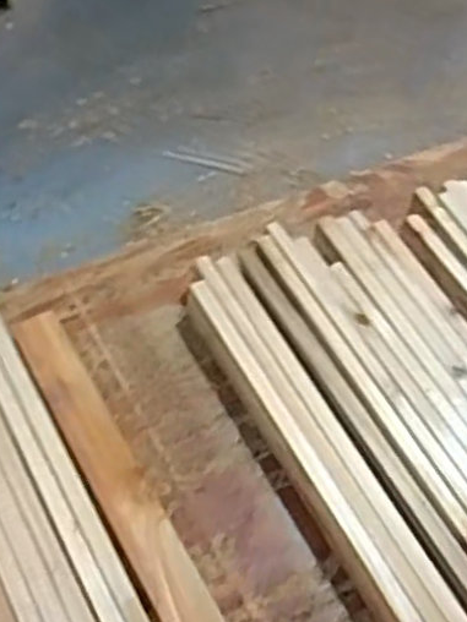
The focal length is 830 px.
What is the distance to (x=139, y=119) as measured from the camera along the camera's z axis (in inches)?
37.17

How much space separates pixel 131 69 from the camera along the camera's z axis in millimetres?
986

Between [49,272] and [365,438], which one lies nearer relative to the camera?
[365,438]

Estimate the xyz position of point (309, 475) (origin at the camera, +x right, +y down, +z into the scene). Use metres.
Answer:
(0.058, 0.127, 0.626)

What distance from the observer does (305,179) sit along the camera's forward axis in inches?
35.44

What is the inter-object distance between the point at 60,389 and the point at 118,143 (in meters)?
0.345

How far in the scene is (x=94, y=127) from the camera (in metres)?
0.932

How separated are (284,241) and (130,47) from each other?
15.36 inches

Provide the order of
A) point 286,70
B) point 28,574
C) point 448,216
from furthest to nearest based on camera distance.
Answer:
point 286,70
point 448,216
point 28,574

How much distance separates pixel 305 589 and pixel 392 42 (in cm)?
73.0

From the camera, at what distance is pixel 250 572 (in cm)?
60.8

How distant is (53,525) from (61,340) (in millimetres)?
184

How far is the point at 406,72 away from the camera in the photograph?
103.3cm

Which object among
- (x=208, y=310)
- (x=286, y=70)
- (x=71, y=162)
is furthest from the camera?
(x=286, y=70)

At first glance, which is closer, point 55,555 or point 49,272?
point 55,555

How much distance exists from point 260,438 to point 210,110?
42.7 centimetres

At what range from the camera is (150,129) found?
936 millimetres

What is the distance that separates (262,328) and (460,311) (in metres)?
0.175

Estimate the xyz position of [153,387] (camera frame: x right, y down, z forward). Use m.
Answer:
(-0.068, 0.066, 0.707)

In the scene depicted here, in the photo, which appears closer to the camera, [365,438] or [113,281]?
[365,438]

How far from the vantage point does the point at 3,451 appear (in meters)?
0.614

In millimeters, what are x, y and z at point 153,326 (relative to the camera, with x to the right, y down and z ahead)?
(-71, 15, 745)

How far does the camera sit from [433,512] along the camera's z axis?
23.76 inches
